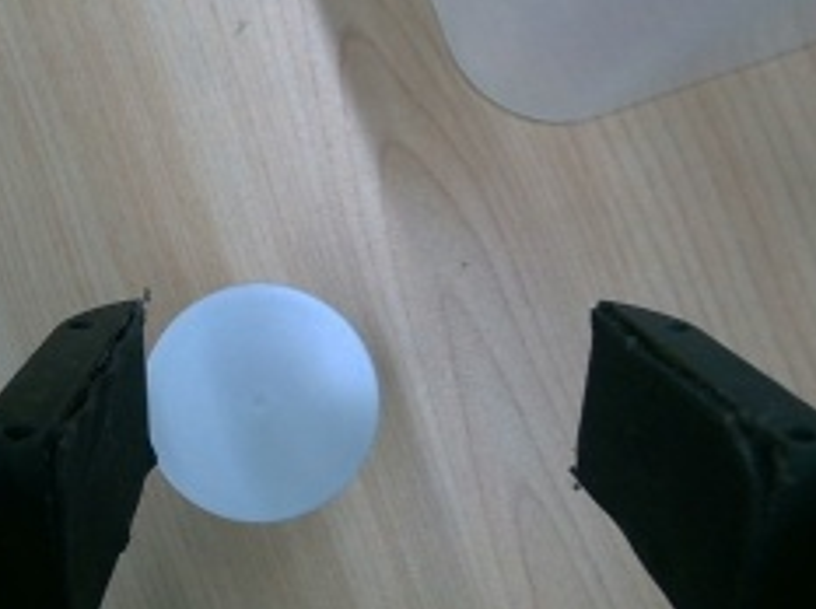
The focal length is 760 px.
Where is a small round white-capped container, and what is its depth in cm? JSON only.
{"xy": [260, 400], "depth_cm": 12.9}
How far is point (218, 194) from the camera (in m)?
0.182
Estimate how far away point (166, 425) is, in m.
0.129
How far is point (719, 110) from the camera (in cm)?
18.6
